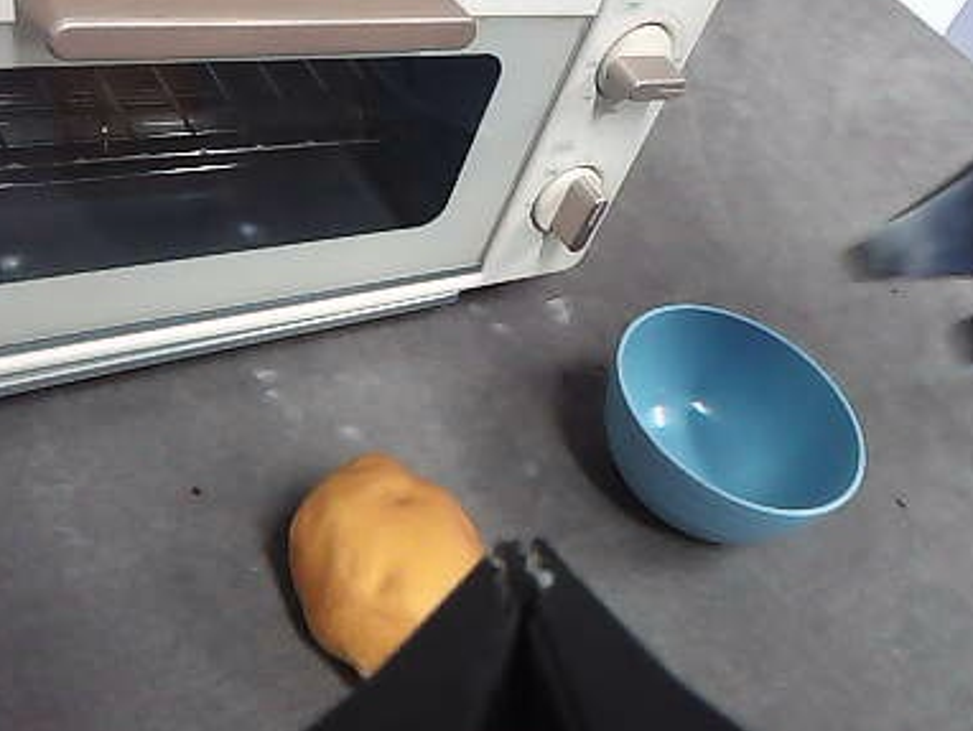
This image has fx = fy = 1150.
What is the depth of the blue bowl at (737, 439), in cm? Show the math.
Actual size ≈ 11.8 cm
Edges: (607, 424), (857, 424)
Size in pixels = 857 - 607 = 250 px
Distance = focal length · actual size / size in pixels = 1150 · 11.8 / 250 = 54.3 cm
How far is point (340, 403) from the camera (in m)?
0.51
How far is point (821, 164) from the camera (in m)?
0.82
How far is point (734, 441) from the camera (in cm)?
55.5
